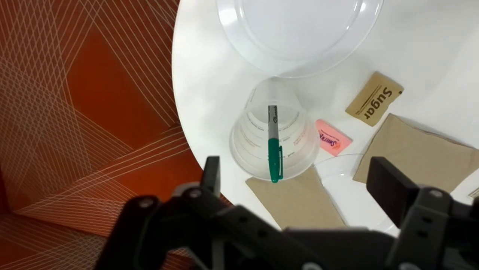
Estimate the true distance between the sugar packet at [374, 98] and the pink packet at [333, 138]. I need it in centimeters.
about 7.7 cm
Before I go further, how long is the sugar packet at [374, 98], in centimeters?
about 6.3 cm
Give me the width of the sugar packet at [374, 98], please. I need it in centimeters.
about 4.5 cm
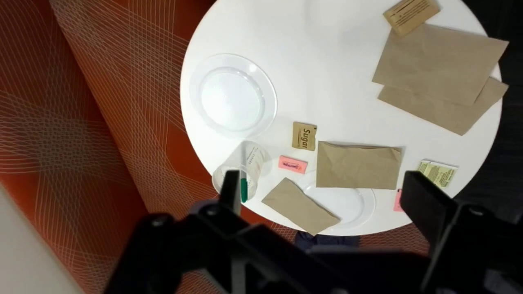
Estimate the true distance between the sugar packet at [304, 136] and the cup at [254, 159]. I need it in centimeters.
about 12.1 cm
